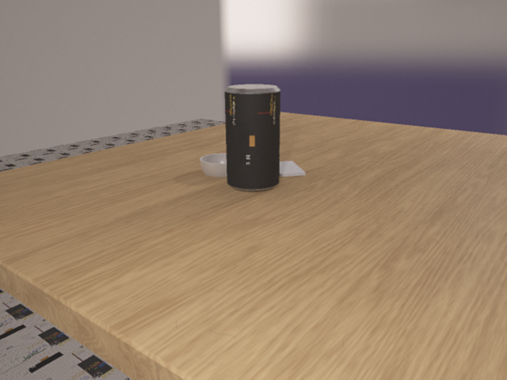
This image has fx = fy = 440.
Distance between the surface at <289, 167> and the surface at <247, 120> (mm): 142
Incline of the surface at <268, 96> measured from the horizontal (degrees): 89
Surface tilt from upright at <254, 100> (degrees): 0
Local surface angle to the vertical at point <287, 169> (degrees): 89
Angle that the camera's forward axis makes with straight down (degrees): 72
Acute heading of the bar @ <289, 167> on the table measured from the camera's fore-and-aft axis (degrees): 12
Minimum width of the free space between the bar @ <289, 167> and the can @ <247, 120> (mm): 18
